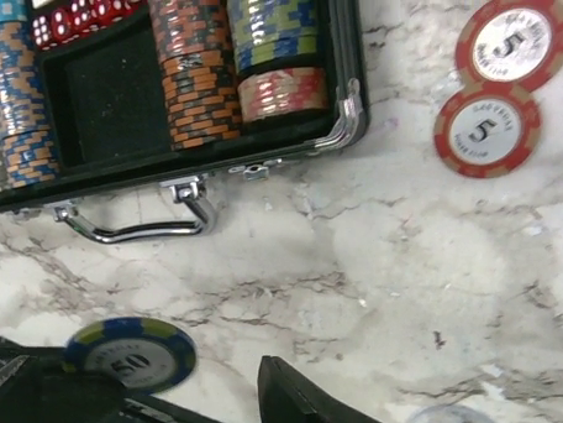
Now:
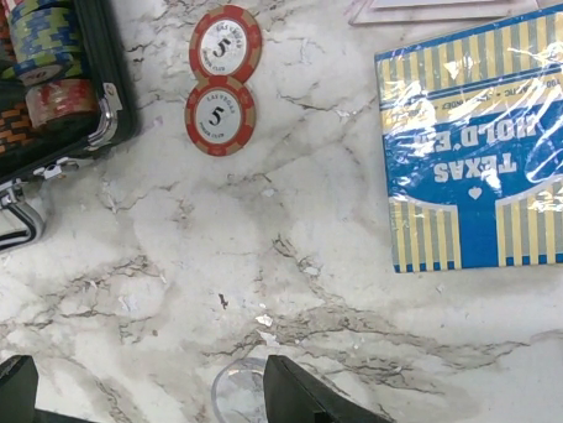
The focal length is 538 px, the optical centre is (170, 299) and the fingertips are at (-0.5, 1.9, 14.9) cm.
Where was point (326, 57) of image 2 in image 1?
out of view
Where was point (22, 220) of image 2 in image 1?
[196, 214]
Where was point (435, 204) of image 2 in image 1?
out of view
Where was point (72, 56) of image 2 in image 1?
[309, 40]
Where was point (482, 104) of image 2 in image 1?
out of view
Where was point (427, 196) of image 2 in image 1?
out of view
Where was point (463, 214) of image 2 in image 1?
out of view
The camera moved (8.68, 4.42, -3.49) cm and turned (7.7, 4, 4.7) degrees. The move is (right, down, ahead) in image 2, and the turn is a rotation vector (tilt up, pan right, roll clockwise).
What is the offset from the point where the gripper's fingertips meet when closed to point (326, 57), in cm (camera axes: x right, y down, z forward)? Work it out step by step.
Match in image 1: out of view, so can't triangulate
Estimated depth ≈ 24.5 cm
Right of the camera = (x - centre x) * depth / focal length = (326 - 170) * 24.5 / 538 = 7.1 cm
Down from the camera = (y - centre y) * depth / focal length = (57 - 299) * 24.5 / 538 = -11.0 cm
Offset = (right, down, depth) - fingertips = (7.1, -11.0, 24.5) - (-0.5, 1.9, 14.9) = (7.6, -12.9, 9.6) cm
Between the fingers? no
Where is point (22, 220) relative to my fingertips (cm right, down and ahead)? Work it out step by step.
Match in image 1: (196, 214)
Lens distortion: small
With the camera's turn undone = (196, 214) rotated by (-7.7, -4, -4.7) degrees = (154, 287)
Disparity in x = 154 - 22 = 132 px
Pixels from centre = 154 - 170 = -16 px
Depth = (focal length * move right - pixels from centre * move ahead) / disparity = (538 * 8.68 - (-16) * (-3.49)) / 132 = (4669.84 - 55.84) / 132 = 4614 / 132 = 35.0 cm
Right of the camera = (x - centre x) * depth / focal length = (22 - 170) * 35.0 / 538 = -9.6 cm
Down from the camera = (y - centre y) * depth / focal length = (220 - 299) * 35.0 / 538 = -5.1 cm
Offset = (right, down, depth) - fingertips = (-9.6, -5.1, 35.0) - (-0.5, 1.9, 14.9) = (-9.1, -7.0, 20.1) cm
Between the fingers? no
